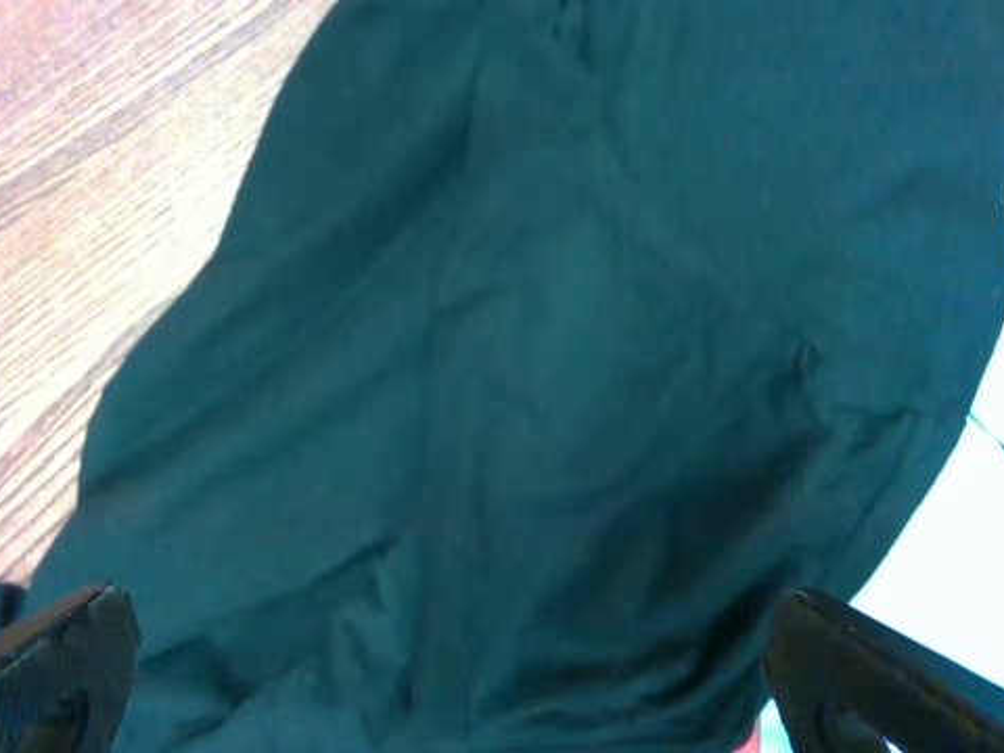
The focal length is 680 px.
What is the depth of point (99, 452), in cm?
31.4
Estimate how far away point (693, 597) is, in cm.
26.4
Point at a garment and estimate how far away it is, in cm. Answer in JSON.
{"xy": [536, 400], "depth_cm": 27.6}
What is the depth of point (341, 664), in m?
0.29
